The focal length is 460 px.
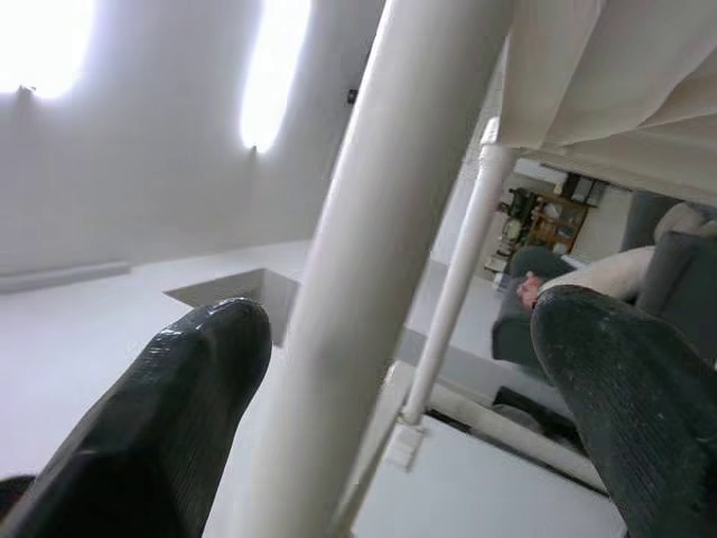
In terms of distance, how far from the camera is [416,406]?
30.55 inches

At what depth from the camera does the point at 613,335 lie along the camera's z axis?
7.5 centimetres

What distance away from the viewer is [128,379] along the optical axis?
64mm

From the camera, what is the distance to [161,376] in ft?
0.21

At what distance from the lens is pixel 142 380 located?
0.06 m

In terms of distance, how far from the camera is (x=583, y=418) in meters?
0.08

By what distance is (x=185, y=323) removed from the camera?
0.264 ft

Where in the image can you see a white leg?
(370, 258)

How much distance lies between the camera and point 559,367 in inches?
3.64
